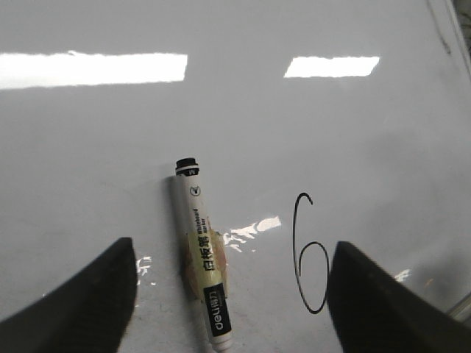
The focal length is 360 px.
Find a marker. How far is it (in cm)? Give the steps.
Position in the image: (211, 294)
Opposite edges: (192, 258), (216, 253)
Apparent span = sqrt((216 - 192)^2 + (258 - 253)^2) = 25 px
Actual span: about 1.5 cm
Distance = focal length * actual span / apparent span = 360 * 1.5 / 25 = 21.6 cm
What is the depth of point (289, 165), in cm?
30.5
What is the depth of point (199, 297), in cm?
22.5
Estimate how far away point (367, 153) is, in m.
0.362
